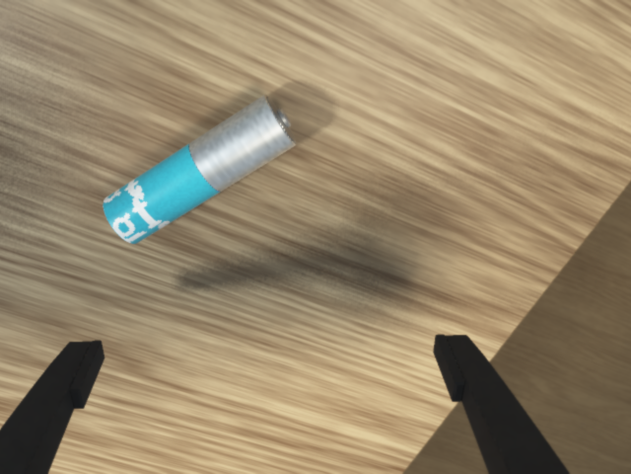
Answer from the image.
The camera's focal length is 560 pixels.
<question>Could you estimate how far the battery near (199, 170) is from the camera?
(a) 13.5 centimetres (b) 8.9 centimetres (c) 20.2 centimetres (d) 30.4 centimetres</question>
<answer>(a) 13.5 centimetres</answer>
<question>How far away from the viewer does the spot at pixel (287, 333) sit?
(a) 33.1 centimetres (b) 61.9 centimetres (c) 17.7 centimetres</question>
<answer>(c) 17.7 centimetres</answer>
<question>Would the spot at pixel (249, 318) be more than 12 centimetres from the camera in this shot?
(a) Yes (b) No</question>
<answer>(a) Yes</answer>
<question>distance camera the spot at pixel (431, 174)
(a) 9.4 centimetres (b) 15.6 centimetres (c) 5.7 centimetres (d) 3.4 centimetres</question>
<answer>(b) 15.6 centimetres</answer>
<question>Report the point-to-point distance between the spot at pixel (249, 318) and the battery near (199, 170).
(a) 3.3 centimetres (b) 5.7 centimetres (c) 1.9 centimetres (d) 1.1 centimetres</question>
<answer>(b) 5.7 centimetres</answer>
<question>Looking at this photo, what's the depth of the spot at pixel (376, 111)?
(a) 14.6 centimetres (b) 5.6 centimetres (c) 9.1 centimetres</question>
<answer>(a) 14.6 centimetres</answer>
